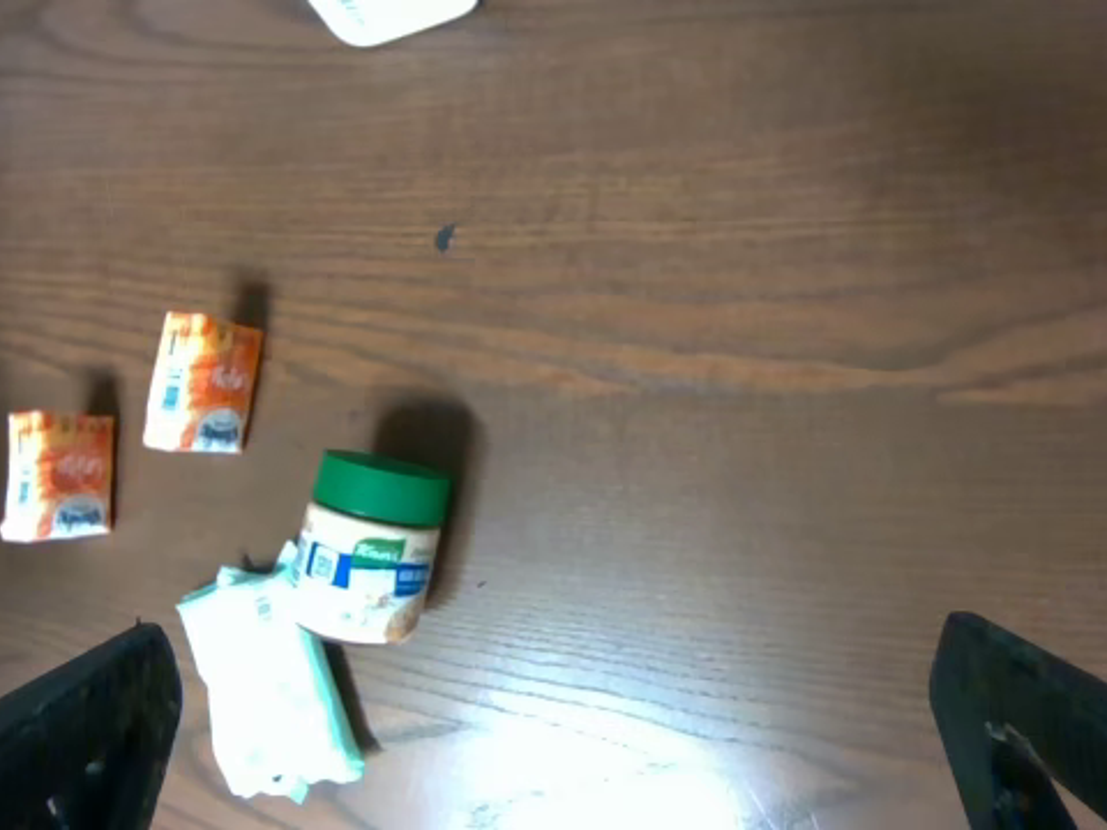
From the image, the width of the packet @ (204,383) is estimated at 52 millimetres.
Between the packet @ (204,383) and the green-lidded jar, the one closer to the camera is the green-lidded jar.
